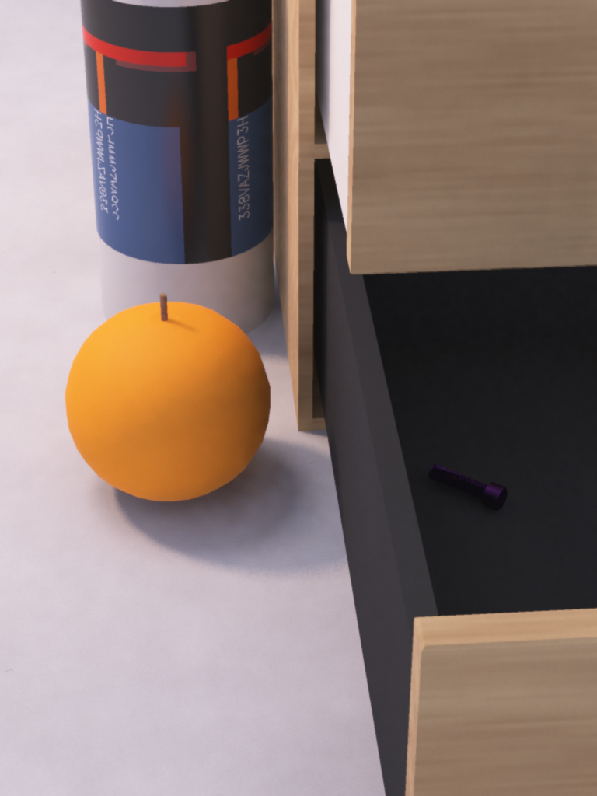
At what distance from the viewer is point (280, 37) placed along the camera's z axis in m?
0.684

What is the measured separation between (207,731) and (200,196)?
241 millimetres

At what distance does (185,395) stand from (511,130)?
0.156 meters

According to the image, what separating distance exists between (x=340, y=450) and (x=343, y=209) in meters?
0.095

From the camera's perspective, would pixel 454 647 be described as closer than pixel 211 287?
Yes

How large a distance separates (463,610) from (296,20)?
0.688ft

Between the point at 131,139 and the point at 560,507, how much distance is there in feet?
0.730

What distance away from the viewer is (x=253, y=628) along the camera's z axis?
57.5cm

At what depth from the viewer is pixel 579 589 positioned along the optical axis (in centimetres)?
57.9

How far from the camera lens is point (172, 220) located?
693 millimetres

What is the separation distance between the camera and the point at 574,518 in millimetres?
612

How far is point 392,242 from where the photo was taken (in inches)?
20.45

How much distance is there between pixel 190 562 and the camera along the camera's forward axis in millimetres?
605

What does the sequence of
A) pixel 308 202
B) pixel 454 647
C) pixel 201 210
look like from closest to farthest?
pixel 454 647 < pixel 308 202 < pixel 201 210

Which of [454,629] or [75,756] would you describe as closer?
[454,629]

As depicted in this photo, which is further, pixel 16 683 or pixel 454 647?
pixel 16 683

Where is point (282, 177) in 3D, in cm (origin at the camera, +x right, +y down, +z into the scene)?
(-0.7, -9.1, 70.6)

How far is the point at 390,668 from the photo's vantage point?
0.478m

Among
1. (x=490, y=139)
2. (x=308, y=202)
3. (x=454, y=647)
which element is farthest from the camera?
(x=308, y=202)

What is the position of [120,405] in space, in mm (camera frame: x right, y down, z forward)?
(-62, 3, 594)

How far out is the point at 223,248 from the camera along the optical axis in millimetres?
705

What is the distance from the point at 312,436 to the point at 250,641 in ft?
0.401

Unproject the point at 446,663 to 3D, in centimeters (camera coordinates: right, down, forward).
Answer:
(3.4, 6.2, 39.8)
